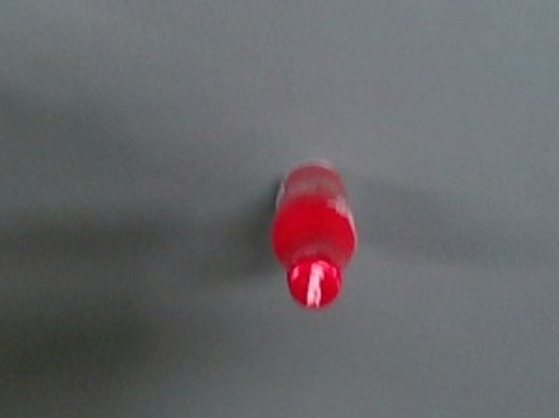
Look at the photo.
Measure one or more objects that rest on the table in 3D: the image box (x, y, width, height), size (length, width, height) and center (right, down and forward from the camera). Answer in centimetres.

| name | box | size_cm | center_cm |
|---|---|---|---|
| red bottle | [272, 161, 84, 148] | [4.4, 4.2, 19.0] | [2.1, 0.2, 45.7] |

